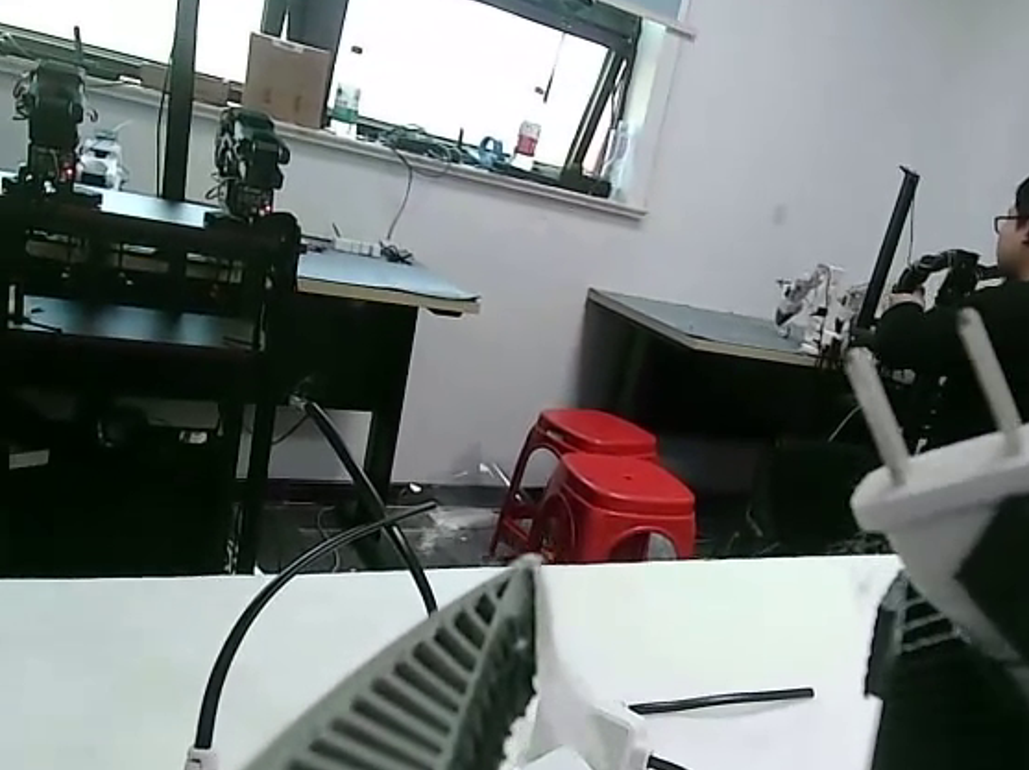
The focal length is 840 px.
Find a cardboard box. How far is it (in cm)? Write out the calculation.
Location: (292, 80)
Endpoints: (282, 120), (293, 41)
Apparent size = √((293 − 282)² + (120 − 41)²) = 80 px
True size ≈ 11.3 cm
Distance = focal length × true size ÷ apparent size = 840 × 11.3 ÷ 80 = 118.7 cm
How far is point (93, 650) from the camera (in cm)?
33.4
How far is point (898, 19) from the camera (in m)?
1.707
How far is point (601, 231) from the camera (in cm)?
162.4
